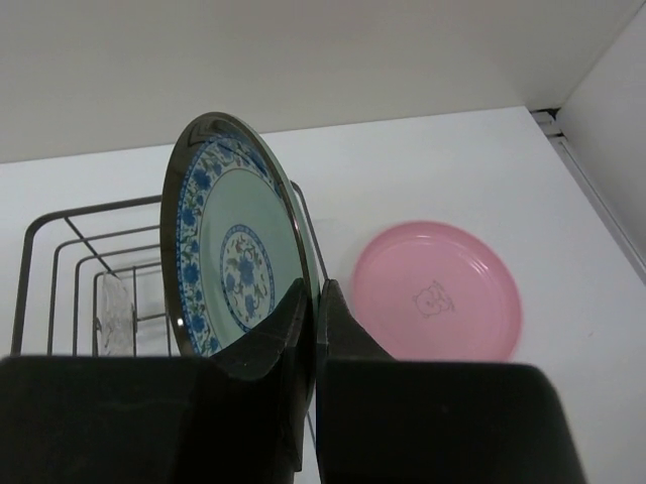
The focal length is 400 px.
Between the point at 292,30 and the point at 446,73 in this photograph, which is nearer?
the point at 292,30

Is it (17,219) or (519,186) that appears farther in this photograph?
(519,186)

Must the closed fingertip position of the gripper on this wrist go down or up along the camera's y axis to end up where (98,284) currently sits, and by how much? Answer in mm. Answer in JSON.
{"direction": "down", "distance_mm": 33}

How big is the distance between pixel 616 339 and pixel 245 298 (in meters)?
0.48

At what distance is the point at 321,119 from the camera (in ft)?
1.90

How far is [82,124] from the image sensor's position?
0.49 metres

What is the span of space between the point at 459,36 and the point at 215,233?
460 millimetres

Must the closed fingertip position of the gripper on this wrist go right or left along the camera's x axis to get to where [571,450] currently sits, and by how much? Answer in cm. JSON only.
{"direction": "right", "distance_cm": 2.4}

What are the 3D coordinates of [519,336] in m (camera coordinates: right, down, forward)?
(0.207, 0.108, 0.435)

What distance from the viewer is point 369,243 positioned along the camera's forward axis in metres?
0.47

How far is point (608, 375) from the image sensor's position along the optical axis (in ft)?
1.47

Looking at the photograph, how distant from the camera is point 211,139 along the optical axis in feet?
0.60

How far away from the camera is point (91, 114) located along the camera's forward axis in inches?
18.82

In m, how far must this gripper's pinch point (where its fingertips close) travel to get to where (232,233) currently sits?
0.07

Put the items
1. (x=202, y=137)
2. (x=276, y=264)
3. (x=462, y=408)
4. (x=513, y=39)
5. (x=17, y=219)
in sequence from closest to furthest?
(x=462, y=408) < (x=276, y=264) < (x=202, y=137) < (x=17, y=219) < (x=513, y=39)

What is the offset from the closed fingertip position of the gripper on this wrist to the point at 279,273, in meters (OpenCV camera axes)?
(-0.016, -0.005, 0.015)

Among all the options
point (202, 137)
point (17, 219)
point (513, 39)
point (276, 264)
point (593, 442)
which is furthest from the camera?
point (513, 39)

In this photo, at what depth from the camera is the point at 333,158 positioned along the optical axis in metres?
0.56

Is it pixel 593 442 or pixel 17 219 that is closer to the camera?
pixel 593 442

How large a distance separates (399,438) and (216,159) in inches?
7.14

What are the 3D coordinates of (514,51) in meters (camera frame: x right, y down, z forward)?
(0.259, -0.266, 0.557)

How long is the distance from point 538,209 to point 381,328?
300 millimetres

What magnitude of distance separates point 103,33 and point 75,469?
0.49 m

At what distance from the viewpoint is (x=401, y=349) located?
43.5 cm

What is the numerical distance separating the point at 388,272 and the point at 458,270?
90 millimetres

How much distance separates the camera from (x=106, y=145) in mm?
525

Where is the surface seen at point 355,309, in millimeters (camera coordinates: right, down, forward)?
(27, 78, 444)
